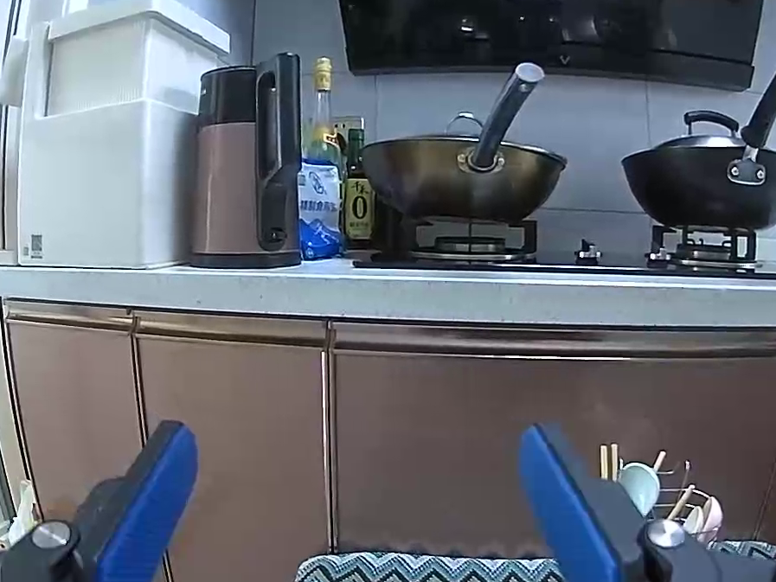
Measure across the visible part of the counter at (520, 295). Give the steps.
Real size ≈ 5.5 cm
Edge pixels: (520, 325), (521, 272)
Size in pixels = √((521 − 520)² + (325 − 272)²) = 53 px
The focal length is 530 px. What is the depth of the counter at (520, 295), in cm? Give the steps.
Distance from the camera = focal length × real size ÷ size in pixels = 530 × 5.5 ÷ 53 = 55.0 cm
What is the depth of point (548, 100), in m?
1.012
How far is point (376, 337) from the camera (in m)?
0.560
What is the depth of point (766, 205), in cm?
59.7
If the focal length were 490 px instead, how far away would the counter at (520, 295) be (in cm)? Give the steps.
Distance from the camera = focal length × real size ÷ size in pixels = 490 × 5.5 ÷ 53 = 50.8 cm
